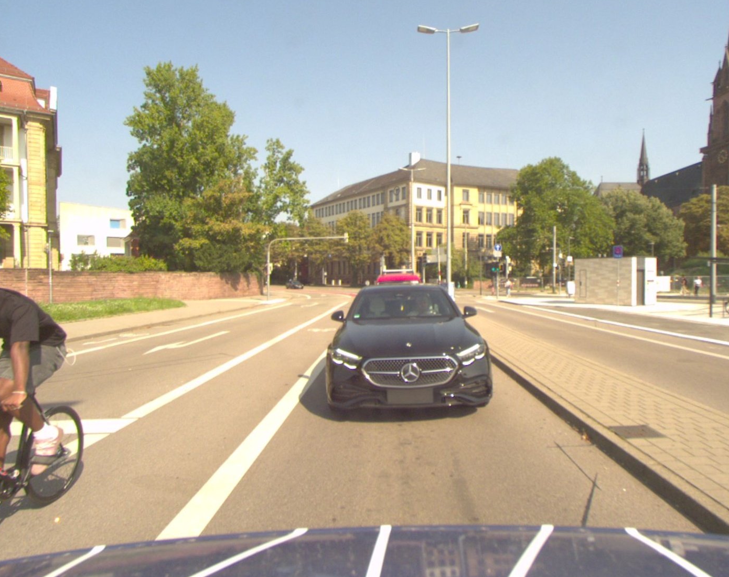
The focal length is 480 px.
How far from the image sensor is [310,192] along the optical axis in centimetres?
4751

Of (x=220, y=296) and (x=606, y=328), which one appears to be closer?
(x=606, y=328)

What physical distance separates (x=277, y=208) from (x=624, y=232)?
5482 cm

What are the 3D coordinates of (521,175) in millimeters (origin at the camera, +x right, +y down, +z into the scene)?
(26219, -18826, 78517)

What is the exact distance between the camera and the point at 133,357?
457 inches

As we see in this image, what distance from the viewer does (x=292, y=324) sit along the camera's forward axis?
62.1 feet

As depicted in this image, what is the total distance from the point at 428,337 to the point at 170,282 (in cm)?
3482

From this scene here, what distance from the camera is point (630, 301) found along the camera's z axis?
2638cm

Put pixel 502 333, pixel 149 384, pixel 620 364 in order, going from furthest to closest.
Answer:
pixel 502 333
pixel 620 364
pixel 149 384

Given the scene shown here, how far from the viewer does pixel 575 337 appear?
1297 cm

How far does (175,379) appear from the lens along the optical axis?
8.72 meters

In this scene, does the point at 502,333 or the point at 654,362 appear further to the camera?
the point at 502,333

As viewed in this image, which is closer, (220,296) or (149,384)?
(149,384)

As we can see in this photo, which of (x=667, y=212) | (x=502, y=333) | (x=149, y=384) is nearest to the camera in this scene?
(x=149, y=384)

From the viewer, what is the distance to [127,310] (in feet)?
75.0

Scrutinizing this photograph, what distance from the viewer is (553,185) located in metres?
76.5

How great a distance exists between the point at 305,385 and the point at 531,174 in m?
74.1

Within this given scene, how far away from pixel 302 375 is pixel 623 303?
79.1 feet

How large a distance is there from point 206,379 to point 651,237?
76.8m

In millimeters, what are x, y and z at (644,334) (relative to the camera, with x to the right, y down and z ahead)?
(8529, 1392, 14124)

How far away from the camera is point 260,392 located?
24.5ft

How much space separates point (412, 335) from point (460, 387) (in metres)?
1.04

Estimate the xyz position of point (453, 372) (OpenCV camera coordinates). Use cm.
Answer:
(99, 94, 527)
